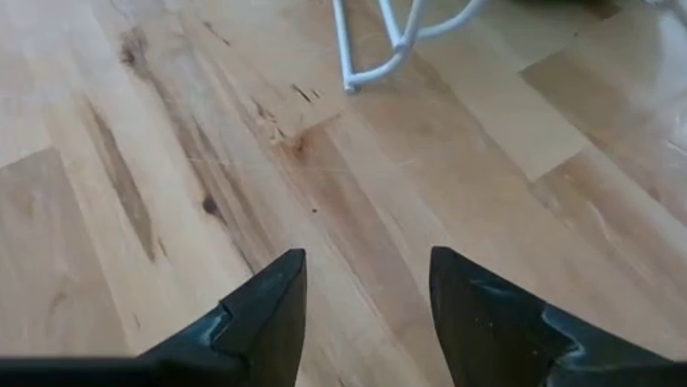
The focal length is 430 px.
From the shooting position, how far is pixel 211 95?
0.224 m

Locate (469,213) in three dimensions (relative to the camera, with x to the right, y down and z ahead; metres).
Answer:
(0.056, 0.009, 0.194)

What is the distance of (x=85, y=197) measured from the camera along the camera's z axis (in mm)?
195

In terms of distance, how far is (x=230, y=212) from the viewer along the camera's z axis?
193 mm

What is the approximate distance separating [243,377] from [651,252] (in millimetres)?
195

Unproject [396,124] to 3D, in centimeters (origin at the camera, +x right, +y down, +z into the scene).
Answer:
(2.6, -3.5, 21.7)

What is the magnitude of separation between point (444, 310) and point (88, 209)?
0.169 m

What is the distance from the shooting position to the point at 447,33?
246 millimetres

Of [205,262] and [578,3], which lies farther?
[578,3]

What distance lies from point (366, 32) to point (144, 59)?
0.125 meters

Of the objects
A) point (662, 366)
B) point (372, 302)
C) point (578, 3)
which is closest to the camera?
point (662, 366)

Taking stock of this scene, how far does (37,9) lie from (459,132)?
259mm

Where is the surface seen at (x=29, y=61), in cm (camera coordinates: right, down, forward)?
(-17.5, -7.3, 23.4)

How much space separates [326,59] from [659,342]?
0.199 meters

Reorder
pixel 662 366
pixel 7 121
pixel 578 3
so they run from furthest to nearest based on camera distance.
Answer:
pixel 578 3, pixel 7 121, pixel 662 366

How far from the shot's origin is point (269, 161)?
0.205 metres

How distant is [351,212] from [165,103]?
11.5 centimetres

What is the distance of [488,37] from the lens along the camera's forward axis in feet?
0.805

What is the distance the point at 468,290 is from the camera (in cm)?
8.5

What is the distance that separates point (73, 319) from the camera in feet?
0.558

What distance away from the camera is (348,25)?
24.9 centimetres

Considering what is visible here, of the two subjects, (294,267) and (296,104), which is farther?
(296,104)
